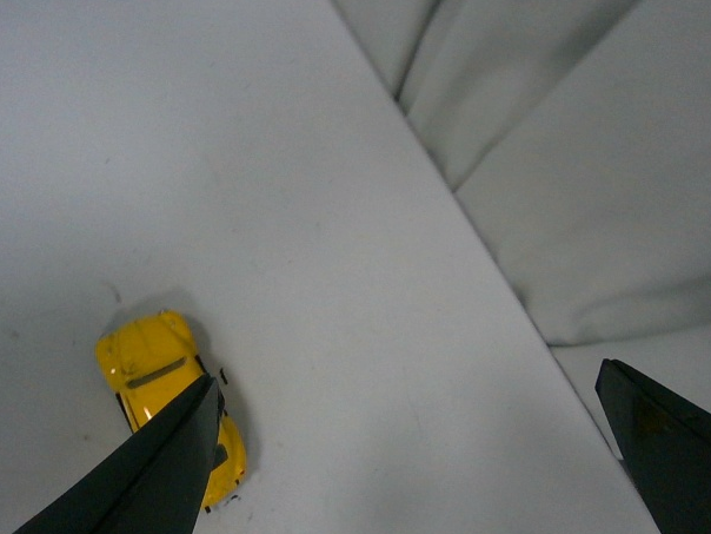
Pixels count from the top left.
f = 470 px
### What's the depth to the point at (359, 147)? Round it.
39 centimeters

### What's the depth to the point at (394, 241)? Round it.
36 centimeters

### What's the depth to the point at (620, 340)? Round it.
28 centimeters

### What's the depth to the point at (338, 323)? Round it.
32 centimeters

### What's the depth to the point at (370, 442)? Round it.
29 centimeters

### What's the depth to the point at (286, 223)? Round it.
34 centimeters

